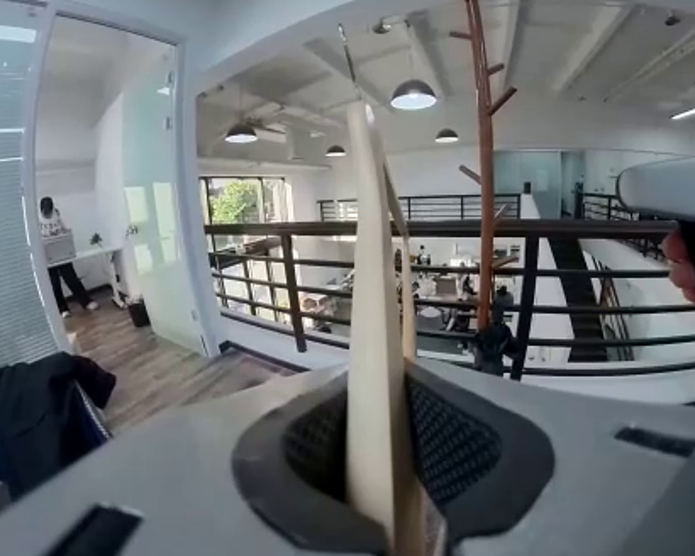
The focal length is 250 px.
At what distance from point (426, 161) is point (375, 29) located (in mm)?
4357

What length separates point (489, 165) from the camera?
0.523 m

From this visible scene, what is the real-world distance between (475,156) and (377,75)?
10.110ft

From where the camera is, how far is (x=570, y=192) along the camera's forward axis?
15.201 feet

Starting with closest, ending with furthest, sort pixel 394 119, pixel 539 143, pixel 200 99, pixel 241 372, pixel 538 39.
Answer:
pixel 241 372, pixel 538 39, pixel 200 99, pixel 539 143, pixel 394 119

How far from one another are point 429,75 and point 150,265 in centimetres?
533.2

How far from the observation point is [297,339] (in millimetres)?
1816

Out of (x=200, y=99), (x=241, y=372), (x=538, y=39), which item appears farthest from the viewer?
(x=200, y=99)

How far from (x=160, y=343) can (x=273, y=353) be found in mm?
1282

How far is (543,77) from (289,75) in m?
5.233

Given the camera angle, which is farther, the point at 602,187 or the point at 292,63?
the point at 602,187

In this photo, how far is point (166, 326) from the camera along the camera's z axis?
7.204 feet

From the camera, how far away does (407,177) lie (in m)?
6.242

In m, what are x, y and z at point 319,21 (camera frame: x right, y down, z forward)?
(-0.207, -1.418, 1.018)

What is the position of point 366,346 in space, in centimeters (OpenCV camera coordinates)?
(0.7, 2.5, 9.4)

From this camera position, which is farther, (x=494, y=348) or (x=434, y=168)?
(x=434, y=168)

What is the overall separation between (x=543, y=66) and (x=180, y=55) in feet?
19.527

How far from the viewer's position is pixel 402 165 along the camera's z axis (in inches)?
242.83

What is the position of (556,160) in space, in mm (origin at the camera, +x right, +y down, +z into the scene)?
(4986, -2679, 4509)

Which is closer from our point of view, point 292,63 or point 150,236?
point 150,236

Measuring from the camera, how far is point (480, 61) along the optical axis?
436 mm

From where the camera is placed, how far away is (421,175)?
19.914ft

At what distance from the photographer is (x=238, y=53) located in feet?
4.160
